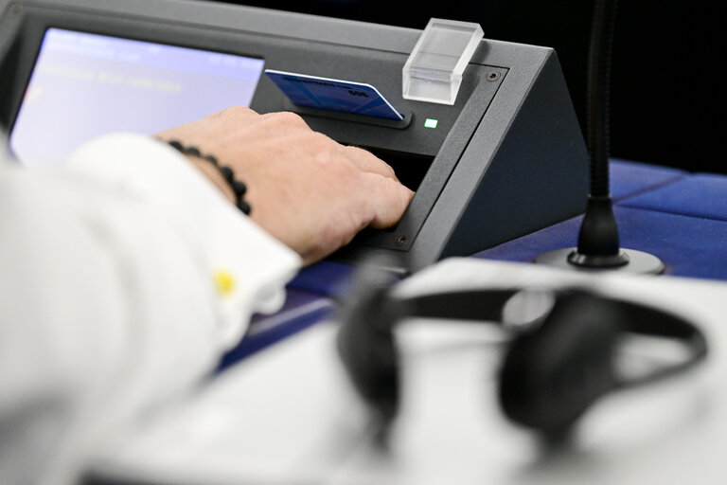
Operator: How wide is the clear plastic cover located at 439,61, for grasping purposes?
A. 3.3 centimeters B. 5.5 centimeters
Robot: A. 3.3 centimeters
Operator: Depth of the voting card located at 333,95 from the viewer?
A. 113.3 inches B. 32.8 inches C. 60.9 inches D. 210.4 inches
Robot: B. 32.8 inches
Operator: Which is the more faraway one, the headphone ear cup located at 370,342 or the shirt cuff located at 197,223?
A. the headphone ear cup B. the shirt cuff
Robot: B. the shirt cuff
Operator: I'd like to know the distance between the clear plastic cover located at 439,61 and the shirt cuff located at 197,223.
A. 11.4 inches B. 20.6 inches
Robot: A. 11.4 inches
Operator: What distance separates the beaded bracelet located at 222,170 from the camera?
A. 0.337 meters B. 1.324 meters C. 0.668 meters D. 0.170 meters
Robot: C. 0.668 meters
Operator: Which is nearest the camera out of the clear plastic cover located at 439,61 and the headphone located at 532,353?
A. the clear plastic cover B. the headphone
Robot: B. the headphone
